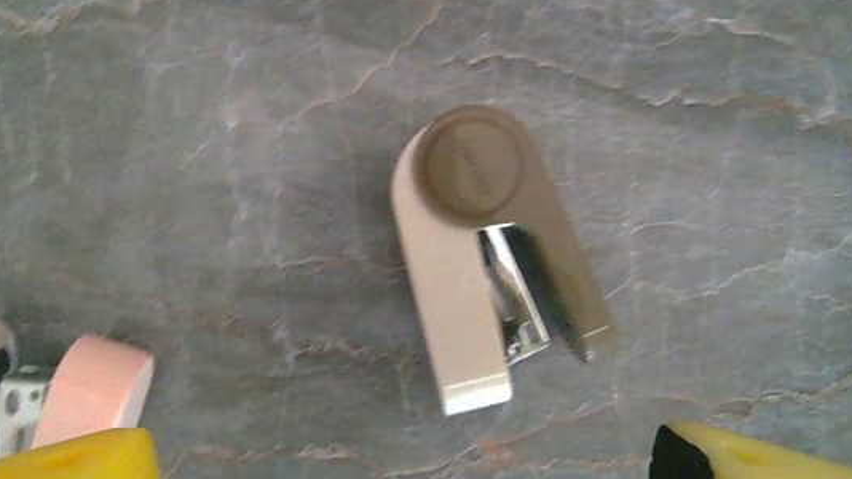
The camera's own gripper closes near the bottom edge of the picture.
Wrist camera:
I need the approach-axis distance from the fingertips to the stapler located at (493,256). 2 in.
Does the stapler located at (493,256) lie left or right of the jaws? Right.
